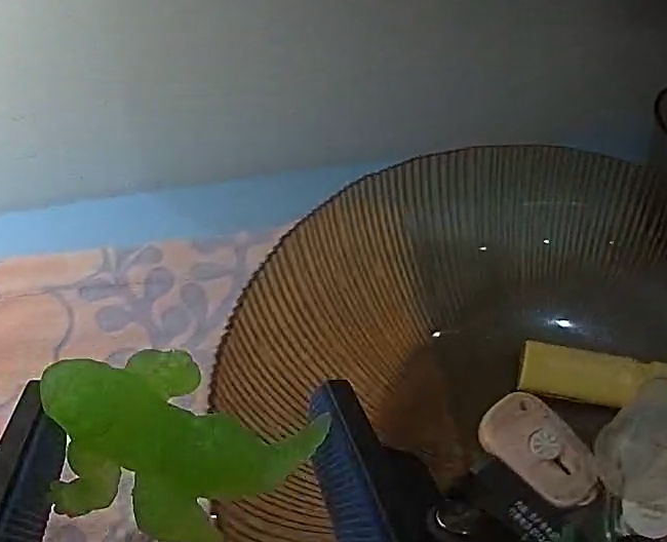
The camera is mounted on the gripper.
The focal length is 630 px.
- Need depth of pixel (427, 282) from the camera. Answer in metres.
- 0.287 metres.
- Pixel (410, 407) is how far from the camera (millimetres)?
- 266 millimetres.
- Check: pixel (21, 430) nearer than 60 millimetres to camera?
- No.
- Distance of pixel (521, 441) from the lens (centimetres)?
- 24.8 centimetres.
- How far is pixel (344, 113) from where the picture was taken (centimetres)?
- 38.0 centimetres.
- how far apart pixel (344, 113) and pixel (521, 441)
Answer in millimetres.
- 223 millimetres.
